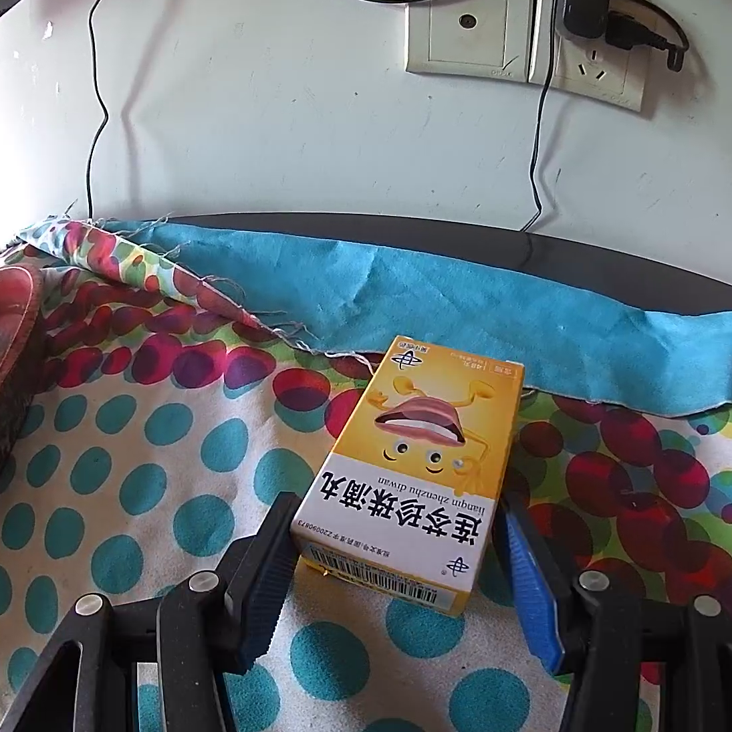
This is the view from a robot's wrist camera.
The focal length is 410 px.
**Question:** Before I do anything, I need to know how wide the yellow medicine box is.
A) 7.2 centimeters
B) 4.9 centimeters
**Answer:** B

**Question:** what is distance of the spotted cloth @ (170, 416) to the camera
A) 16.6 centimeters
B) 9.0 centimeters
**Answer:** A

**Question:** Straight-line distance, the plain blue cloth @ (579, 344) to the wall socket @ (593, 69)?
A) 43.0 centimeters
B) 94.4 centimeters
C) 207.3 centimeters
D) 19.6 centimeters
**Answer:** D

